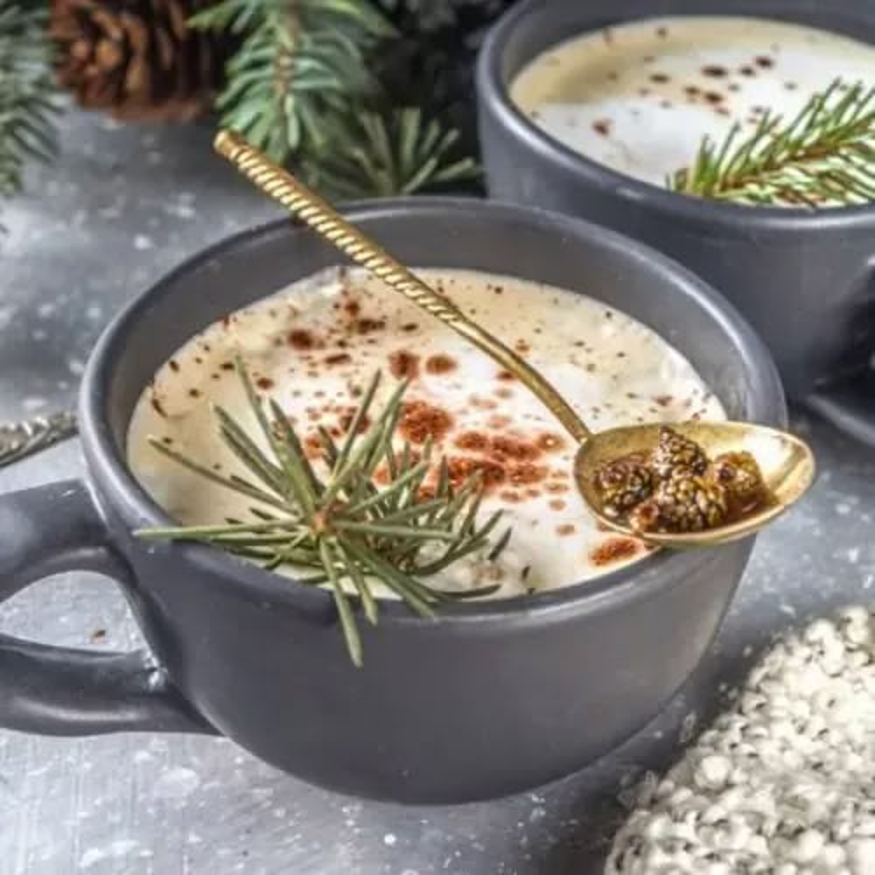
real length of the foamy hot drink seen at (438, 401): 99 millimeters
the matte black mug rim seen at (310, 595) real-world length: 106 millimeters
the gold spoon seen at (594, 447) longest visible dimension: 111 millimeters
the matte black mug rim seen at (310, 595)/the foamy hot drink seen at (438, 401) farther from lens: the foamy hot drink
